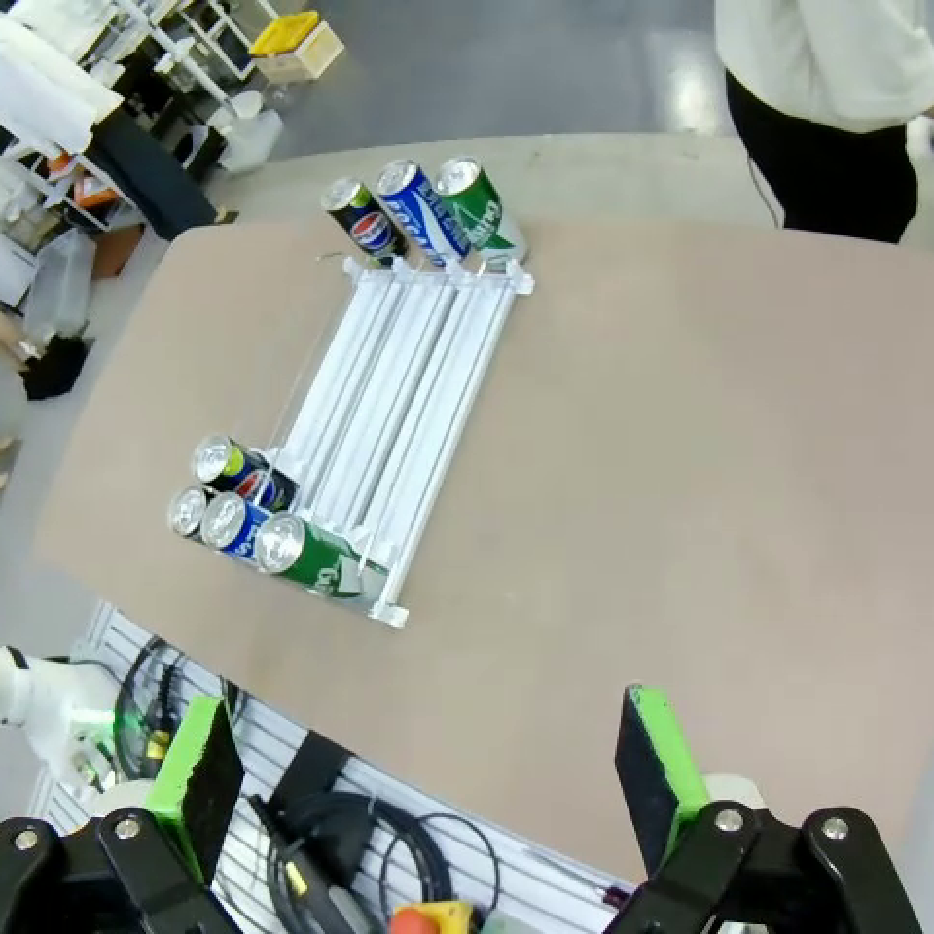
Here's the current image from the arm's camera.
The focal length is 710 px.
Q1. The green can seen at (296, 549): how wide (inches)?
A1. 1.9

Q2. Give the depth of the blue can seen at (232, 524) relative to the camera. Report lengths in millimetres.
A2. 593

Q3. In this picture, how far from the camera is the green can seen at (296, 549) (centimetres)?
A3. 55.2

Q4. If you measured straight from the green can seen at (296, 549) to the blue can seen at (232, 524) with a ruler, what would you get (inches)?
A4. 3.1

